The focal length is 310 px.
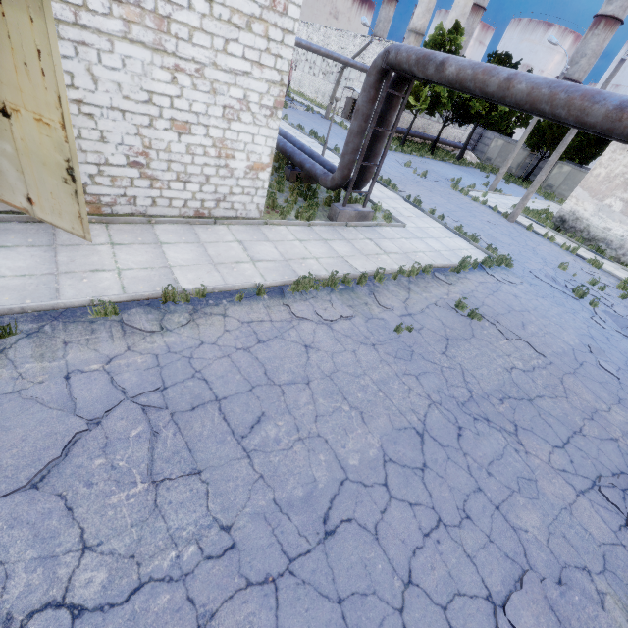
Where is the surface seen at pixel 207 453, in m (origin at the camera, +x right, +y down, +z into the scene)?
(-1.44, 1.89, 4.24)

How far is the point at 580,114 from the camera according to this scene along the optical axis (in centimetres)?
574

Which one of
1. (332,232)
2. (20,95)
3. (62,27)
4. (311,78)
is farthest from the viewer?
(311,78)

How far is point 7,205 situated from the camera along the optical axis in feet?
22.6

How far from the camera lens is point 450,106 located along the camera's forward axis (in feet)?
100

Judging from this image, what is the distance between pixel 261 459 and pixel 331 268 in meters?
5.91

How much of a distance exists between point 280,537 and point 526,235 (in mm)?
21174

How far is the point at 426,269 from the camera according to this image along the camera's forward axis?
34.5 feet

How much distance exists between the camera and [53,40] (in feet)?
14.4

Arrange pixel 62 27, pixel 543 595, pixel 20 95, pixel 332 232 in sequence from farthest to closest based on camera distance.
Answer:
1. pixel 332 232
2. pixel 62 27
3. pixel 20 95
4. pixel 543 595

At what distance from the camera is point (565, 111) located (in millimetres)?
5910

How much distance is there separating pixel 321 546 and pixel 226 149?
8.93 meters

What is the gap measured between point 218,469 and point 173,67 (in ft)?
26.4

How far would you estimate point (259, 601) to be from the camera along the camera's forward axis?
10.7 feet

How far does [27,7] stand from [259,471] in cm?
701

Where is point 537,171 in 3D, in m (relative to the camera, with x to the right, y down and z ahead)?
(29.66, -18.97, 41.72)

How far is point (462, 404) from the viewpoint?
6.33 m

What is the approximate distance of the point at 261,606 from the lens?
324 centimetres

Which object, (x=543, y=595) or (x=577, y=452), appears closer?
(x=543, y=595)

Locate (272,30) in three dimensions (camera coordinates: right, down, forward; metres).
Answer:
(-0.96, -6.55, 7.26)

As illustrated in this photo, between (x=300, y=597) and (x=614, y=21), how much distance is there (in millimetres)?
108379

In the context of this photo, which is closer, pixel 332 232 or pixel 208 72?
pixel 208 72

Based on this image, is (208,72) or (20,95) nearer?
(20,95)
